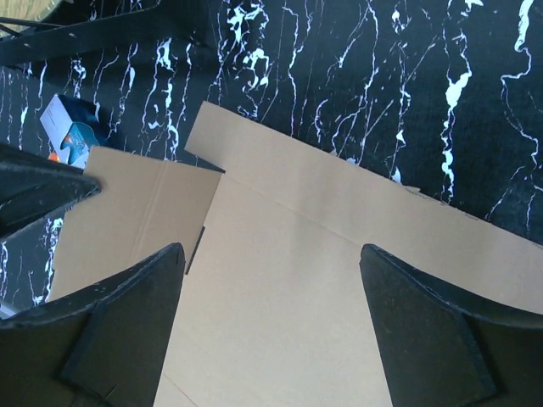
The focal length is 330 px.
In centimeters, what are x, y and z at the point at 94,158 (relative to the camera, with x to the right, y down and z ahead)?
(-13.8, -3.7, 25.2)

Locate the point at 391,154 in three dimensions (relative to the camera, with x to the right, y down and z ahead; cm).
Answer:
(9.8, -4.4, 27.9)

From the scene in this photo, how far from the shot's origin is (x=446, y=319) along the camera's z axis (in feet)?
0.244

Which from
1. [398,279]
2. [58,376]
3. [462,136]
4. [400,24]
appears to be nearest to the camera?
[58,376]

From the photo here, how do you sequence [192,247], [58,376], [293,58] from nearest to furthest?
[58,376], [293,58], [192,247]

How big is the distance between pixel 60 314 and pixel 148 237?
0.196 meters

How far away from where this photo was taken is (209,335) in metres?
0.347

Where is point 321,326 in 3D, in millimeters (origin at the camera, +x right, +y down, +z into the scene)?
(42, 106, 294)

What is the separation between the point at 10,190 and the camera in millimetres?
221

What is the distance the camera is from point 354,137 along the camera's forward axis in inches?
11.53

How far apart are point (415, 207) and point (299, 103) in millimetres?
143

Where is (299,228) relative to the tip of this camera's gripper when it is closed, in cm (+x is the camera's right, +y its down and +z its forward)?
(2.4, 0.0, 15.4)

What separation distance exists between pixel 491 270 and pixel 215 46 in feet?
1.116

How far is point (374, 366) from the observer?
0.276 meters

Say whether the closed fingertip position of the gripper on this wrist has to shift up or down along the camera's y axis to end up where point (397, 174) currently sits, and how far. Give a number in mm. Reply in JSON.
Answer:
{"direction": "up", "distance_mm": 47}

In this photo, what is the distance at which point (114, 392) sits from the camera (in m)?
0.085

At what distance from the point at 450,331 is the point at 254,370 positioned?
0.290m

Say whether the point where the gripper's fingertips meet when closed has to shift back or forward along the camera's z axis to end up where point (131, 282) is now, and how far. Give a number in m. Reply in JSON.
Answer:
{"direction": "back", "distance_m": 0.051}

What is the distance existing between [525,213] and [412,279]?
0.197 meters

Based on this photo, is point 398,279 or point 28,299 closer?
point 398,279

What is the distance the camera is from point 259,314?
320mm

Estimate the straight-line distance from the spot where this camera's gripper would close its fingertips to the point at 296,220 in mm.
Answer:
157

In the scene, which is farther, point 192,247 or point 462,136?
point 192,247

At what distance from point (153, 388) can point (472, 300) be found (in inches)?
4.03

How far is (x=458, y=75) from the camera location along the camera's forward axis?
25.8 cm

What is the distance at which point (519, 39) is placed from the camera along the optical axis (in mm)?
242

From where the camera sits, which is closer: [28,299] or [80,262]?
[80,262]
